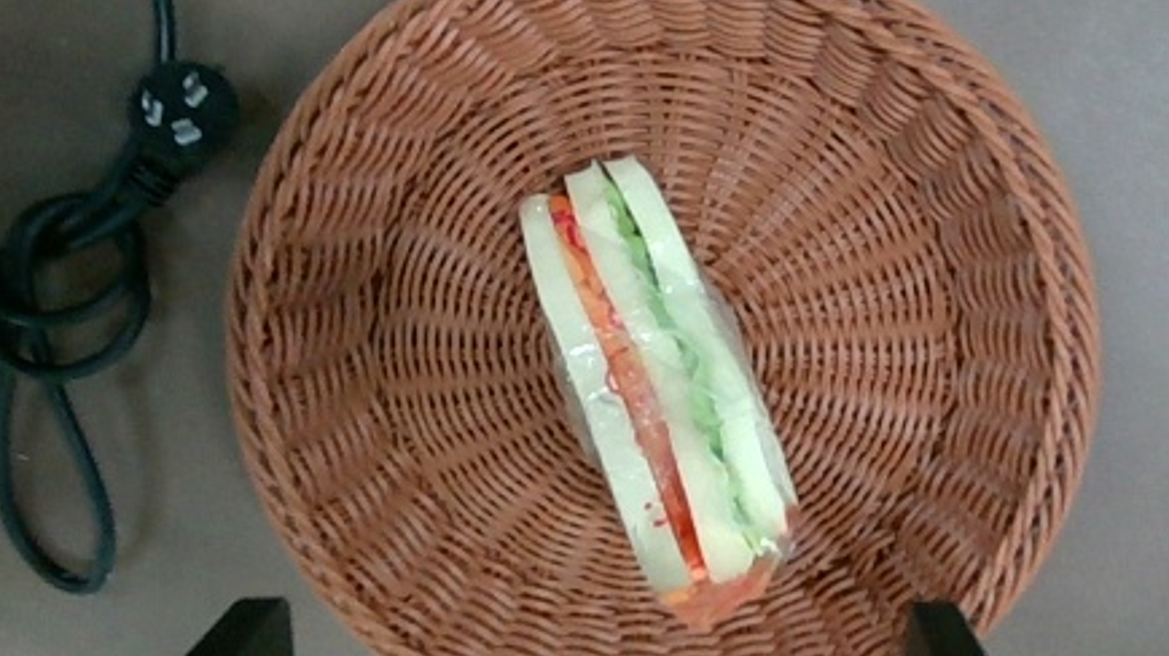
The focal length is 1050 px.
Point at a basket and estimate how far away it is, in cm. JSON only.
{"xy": [366, 428], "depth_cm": 39.7}
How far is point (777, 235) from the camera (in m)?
0.374
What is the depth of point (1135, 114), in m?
0.375
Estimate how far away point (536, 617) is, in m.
0.403
